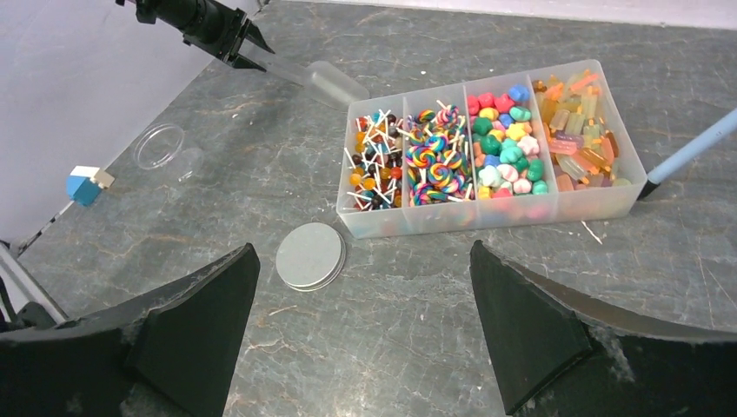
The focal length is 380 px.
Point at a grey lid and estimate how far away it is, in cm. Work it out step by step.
Location: (310, 252)
Edge pixels: (285, 282), (336, 231)
Size in the image = sqrt((336 - 285)^2 + (282 - 231)^2) = 72 px
Physical size ≈ 8.2 cm
Distance = focal length * physical size / size in the image = 380 * 8.2 / 72 = 43.3 cm
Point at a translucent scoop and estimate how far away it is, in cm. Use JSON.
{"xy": [334, 89], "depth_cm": 58.8}
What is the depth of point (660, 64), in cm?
44.8
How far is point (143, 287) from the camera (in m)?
0.496
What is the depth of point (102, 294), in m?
0.510
